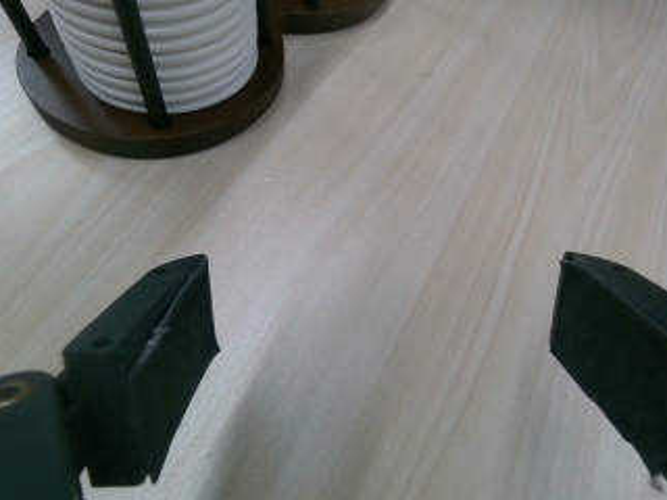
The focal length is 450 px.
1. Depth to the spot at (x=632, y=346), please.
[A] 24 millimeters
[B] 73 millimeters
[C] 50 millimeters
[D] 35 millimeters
B
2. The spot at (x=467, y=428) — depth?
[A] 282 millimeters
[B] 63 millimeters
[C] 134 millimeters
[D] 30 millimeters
C
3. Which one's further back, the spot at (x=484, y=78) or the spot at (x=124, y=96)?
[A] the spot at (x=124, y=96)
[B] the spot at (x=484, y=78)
B
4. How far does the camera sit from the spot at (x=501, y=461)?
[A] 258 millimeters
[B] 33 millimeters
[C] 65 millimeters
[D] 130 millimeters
D
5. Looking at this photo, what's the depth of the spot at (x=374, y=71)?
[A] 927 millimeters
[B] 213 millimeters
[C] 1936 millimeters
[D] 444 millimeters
B
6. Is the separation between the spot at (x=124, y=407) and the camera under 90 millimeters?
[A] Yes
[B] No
A
